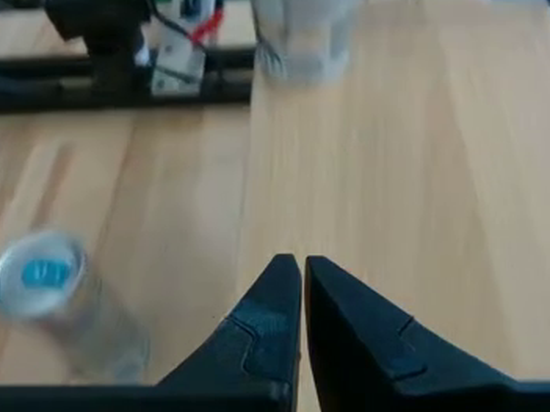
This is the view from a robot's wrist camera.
**Work out how far the point at 68,196 is from the camera's viewpoint.**
47 cm.

**Based on this photo, what's the distance between the point at 68,196 and the point at 528,41?**
39 cm or so.

**For the point at 176,220 and the point at 11,138, whose distance to the camera is larger?**
Probably the point at 11,138.

